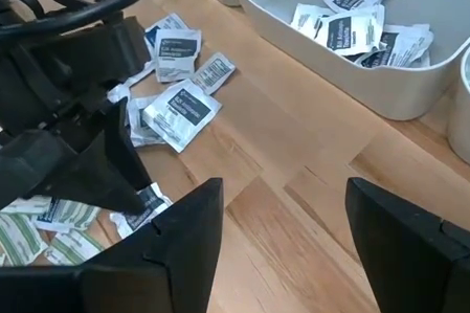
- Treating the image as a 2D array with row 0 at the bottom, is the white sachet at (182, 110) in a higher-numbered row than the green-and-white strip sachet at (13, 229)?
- yes
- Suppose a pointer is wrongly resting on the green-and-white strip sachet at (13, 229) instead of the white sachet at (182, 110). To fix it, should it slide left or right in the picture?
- right
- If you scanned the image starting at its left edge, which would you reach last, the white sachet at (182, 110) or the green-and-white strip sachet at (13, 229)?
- the white sachet
